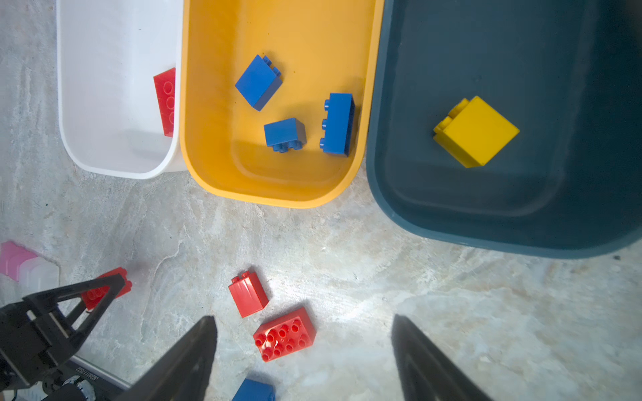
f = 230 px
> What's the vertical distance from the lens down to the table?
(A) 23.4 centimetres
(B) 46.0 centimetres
A
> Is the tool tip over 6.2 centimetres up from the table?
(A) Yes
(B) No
A
